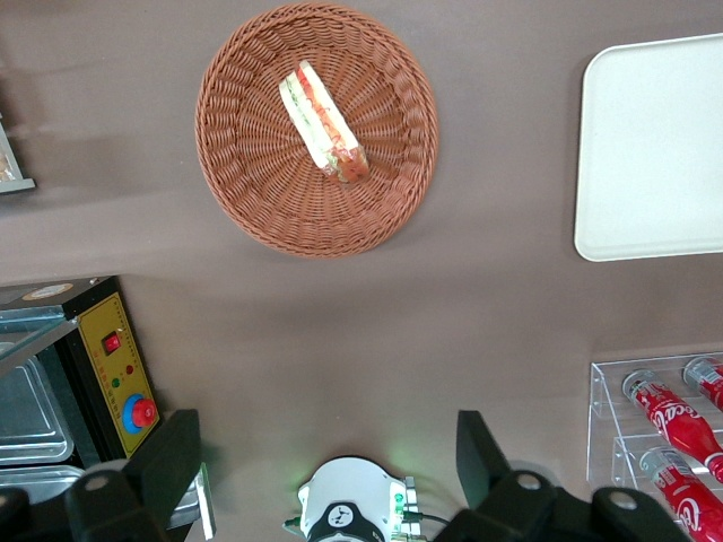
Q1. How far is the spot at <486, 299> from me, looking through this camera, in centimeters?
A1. 63 cm from the camera.

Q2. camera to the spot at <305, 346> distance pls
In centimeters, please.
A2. Close to 67 cm.

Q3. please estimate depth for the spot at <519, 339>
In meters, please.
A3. Somewhere near 0.65 m.

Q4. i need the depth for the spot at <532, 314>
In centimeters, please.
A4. Looks like 63 cm.

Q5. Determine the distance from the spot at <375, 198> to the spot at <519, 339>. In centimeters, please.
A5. Best guess: 30 cm.

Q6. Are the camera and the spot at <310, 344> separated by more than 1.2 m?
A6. no

